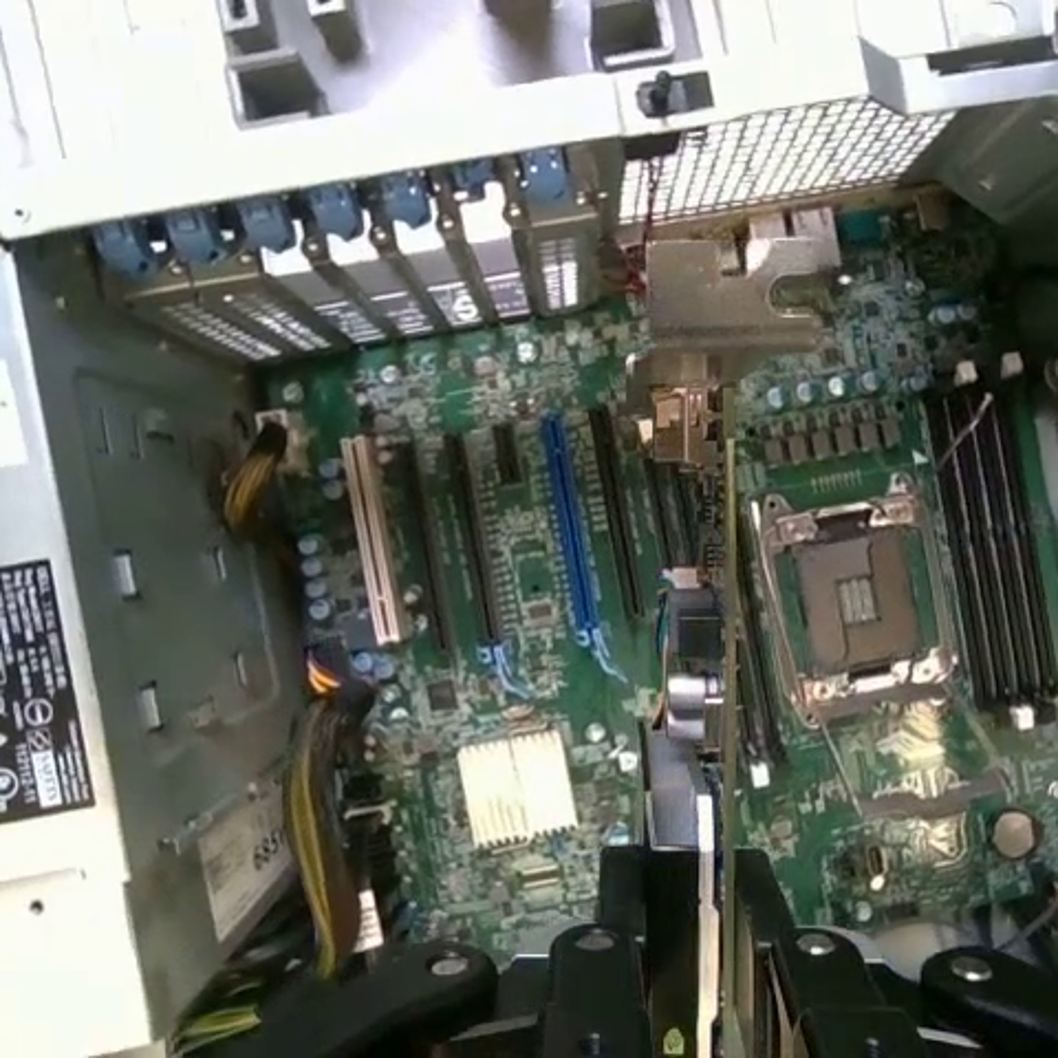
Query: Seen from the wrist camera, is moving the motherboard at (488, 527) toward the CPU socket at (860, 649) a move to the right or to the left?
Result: right
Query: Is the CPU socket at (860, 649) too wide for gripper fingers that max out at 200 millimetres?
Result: no
